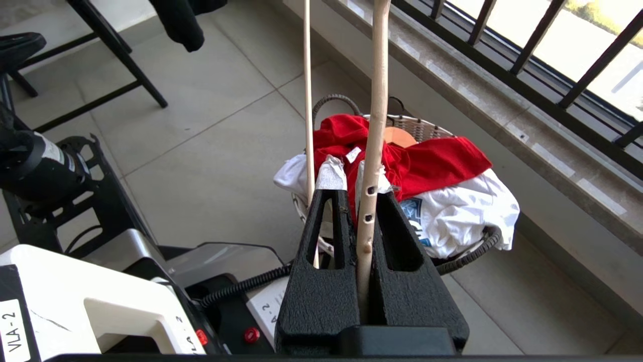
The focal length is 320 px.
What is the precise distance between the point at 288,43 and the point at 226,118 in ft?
1.359

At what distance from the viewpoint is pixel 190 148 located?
1121 mm

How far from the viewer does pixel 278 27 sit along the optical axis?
1.354 meters

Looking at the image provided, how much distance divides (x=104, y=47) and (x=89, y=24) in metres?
0.566

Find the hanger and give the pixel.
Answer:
(373, 125)

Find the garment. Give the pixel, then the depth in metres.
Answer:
(432, 160), 0.602 metres

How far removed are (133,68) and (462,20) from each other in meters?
0.999

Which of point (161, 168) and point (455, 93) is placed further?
point (161, 168)

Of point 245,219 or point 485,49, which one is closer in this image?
point 485,49

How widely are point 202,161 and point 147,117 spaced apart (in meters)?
0.321

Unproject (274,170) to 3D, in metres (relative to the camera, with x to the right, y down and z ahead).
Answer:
(-0.165, -0.044, 1.058)

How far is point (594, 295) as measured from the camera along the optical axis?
0.795 m

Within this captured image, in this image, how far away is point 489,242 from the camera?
1.578 ft

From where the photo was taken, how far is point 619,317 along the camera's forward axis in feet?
2.529

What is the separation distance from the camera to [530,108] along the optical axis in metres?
0.745

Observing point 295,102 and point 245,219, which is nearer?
point 245,219

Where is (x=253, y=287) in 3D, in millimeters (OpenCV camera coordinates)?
(-139, 199, 632)

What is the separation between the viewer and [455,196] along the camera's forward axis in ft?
1.914

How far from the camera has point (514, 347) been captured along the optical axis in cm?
78.0
